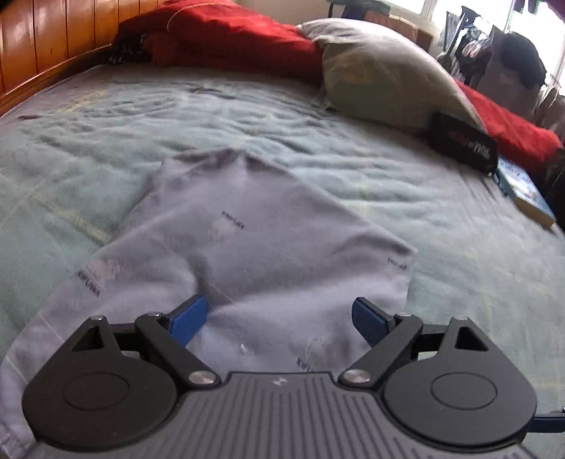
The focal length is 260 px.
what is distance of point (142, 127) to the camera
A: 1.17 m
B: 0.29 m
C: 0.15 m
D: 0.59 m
B
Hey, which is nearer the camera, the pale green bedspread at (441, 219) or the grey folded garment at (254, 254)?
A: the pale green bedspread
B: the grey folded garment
B
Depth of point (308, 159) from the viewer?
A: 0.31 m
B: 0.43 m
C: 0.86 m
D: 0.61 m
A
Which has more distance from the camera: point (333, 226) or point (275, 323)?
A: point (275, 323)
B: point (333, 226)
B
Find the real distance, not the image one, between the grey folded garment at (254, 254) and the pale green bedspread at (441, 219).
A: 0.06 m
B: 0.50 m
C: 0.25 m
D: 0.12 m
C
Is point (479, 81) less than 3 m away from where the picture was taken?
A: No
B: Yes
B
